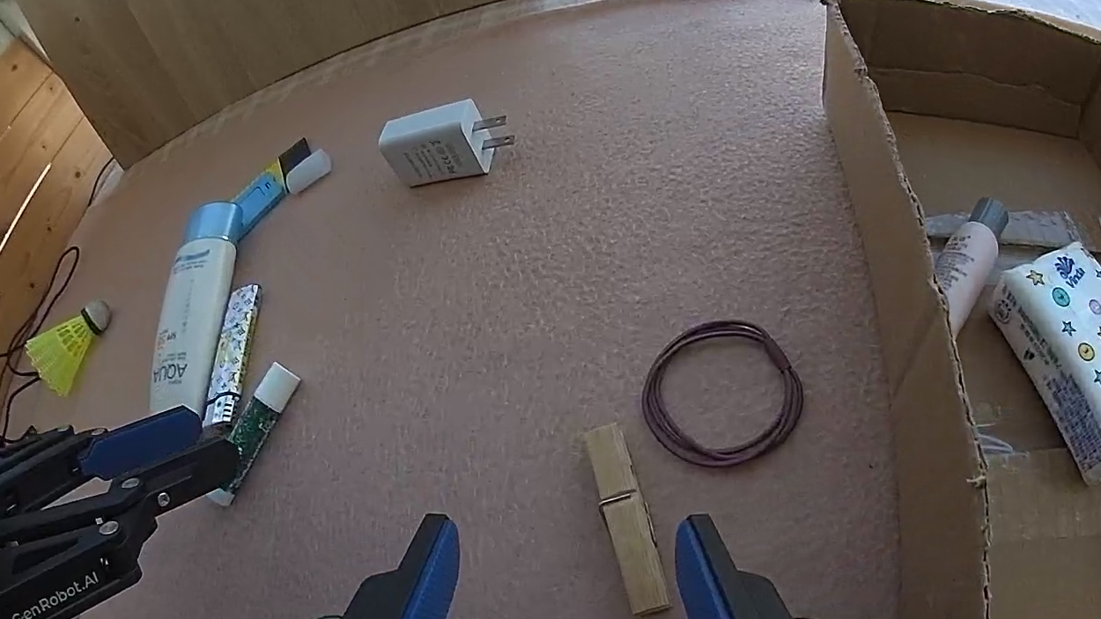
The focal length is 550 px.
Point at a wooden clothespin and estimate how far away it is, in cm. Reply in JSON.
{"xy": [623, 509], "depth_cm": 15.9}
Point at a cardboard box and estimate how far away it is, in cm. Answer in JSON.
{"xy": [950, 104], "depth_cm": 18.2}
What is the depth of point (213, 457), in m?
0.17
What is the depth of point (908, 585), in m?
0.13
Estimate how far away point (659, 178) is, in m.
0.22
